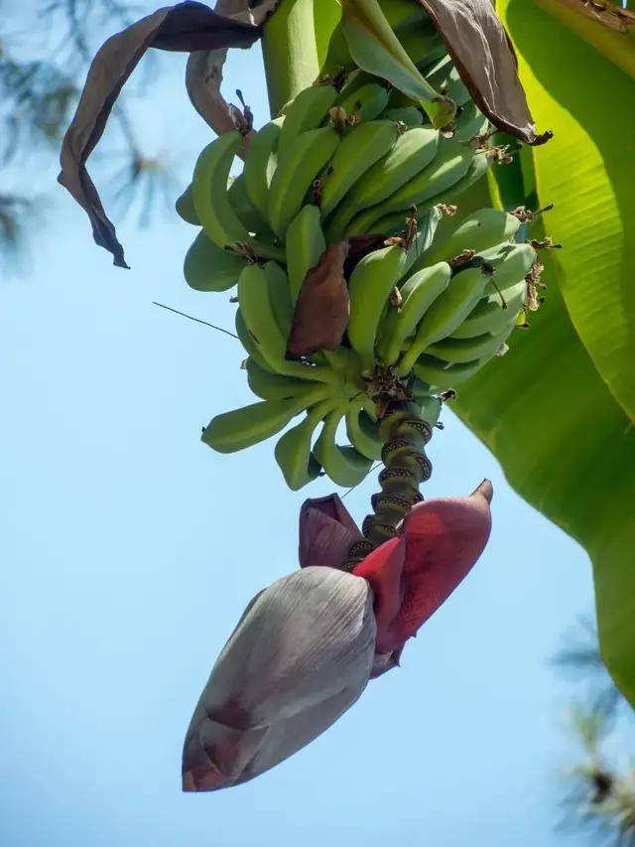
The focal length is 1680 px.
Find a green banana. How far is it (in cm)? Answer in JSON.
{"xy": [422, 207], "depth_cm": 146.8}
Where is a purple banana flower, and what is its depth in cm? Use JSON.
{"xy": [325, 635], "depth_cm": 113.5}
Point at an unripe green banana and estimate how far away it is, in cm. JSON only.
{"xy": [420, 186], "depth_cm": 145.1}
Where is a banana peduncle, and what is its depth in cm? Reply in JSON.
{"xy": [396, 479], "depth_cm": 129.2}
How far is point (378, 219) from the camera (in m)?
1.45
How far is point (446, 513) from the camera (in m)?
1.22
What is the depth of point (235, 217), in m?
1.49
